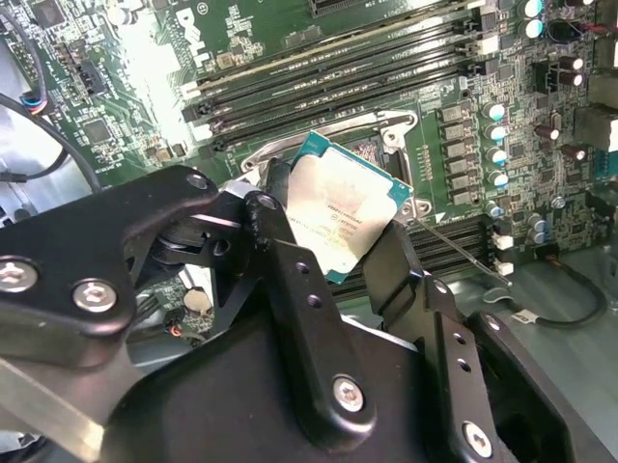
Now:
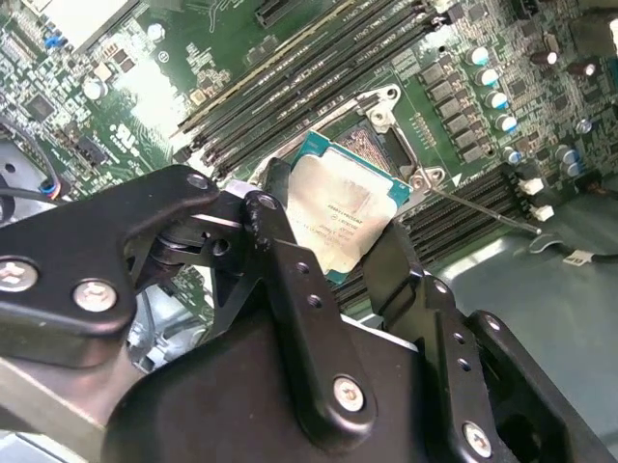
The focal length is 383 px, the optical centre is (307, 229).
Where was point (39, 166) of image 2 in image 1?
[25, 75]
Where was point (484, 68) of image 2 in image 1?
[494, 124]
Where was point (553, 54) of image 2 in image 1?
[556, 131]
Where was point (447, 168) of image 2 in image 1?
[434, 204]
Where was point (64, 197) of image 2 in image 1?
[44, 116]
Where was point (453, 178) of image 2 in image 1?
[436, 215]
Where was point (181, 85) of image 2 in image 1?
[210, 43]
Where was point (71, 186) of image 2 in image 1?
[56, 107]
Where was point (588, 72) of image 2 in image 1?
[578, 157]
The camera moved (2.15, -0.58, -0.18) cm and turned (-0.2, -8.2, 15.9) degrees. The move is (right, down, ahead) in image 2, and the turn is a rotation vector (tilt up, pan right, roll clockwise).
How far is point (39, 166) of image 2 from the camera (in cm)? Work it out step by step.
Same point in image 1: (25, 75)
Lens distortion: small
Corrected for the turn = (25, 75) rotated by (0.2, 8.2, -15.9) degrees = (74, 156)
Parallax in x = 74 − 39 = 35 px
Pixels from centre = 74 − 307 = -233 px
Depth = (focal length × move right − pixels from centre × move ahead) / parallax = (383 × 2.15 − (-233) × (-0.18)) / 35 = (823.45 − 41.94) / 35 = 781.51 / 35 = 22.3 cm
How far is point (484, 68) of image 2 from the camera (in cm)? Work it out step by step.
Same point in image 1: (494, 124)
Lens distortion: small
Corrected for the turn = (494, 124) rotated by (0.2, 8.2, -15.9) degrees = (526, 55)
Parallax in x = 526 − 484 = 42 px
Pixels from centre = 526 − 307 = 219 px
Depth = (focal length × move right − pixels from centre × move ahead) / parallax = (383 × 2.15 − 219 × (-0.18)) / 42 = (823.45 − (-39.42)) / 42 = 862.87 / 42 = 20.5 cm
